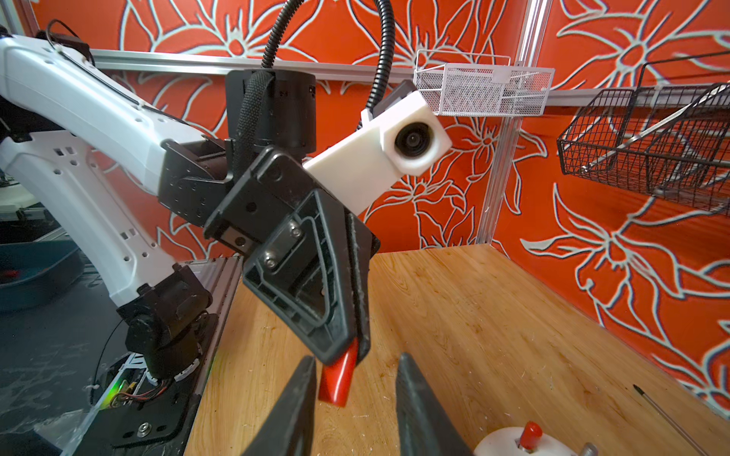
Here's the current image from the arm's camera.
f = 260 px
**Question:** When you look at this picture and think about how far things are from the camera, which would you say is nearer, pixel x=614, y=61 or pixel x=408, y=357? Reply in plain English.
**Answer:** Looking at pixel x=614, y=61 and pixel x=408, y=357, the camera sits closer to pixel x=408, y=357.

**Question:** Can you tell how far pixel x=484, y=401 is from the camera? Reply in plain English.
**Answer:** The distance from the camera to pixel x=484, y=401 is 36.5 centimetres.

**Question:** Depth of pixel x=345, y=149 from the viewer? Reply in plain English.
**Answer:** The depth of pixel x=345, y=149 is 16.7 centimetres.

**Question:** What's the 3D distance pixel x=634, y=277 to pixel x=408, y=357? Reply in plain English.
**Answer:** Straight-line distance, pixel x=634, y=277 to pixel x=408, y=357: 62.8 centimetres.

**Question:** Report the depth value at pixel x=283, y=373. Reply in plain English.
**Answer:** Relative to the camera, pixel x=283, y=373 sits at a depth of 39.5 centimetres.

